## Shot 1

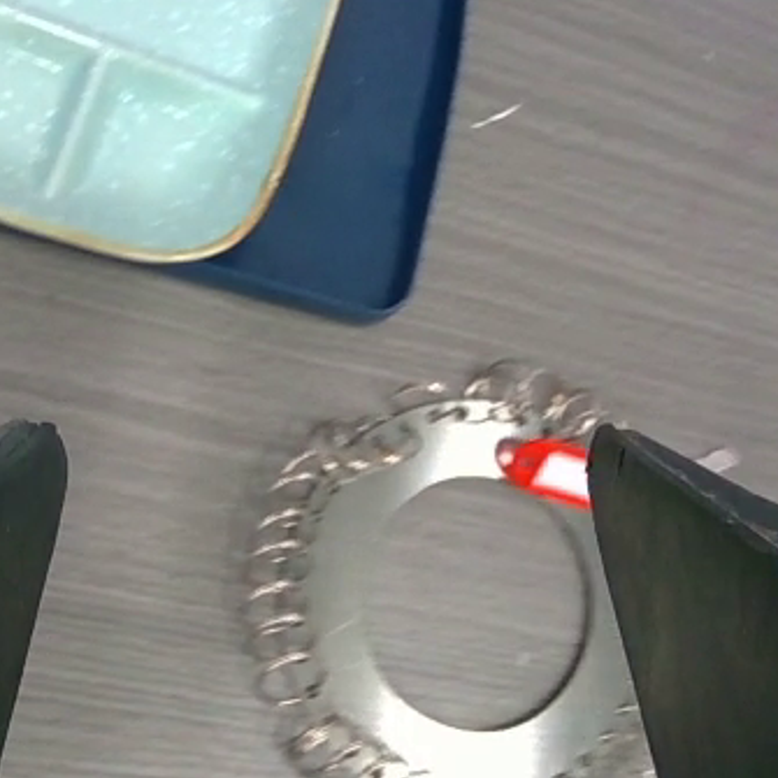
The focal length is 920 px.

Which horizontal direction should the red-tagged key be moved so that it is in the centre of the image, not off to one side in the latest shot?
left
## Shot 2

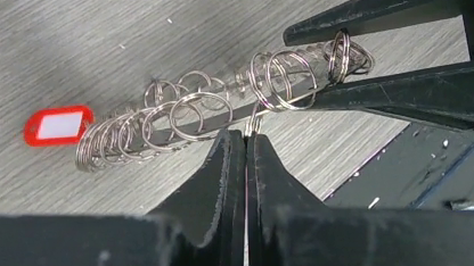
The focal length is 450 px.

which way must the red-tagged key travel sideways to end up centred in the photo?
right
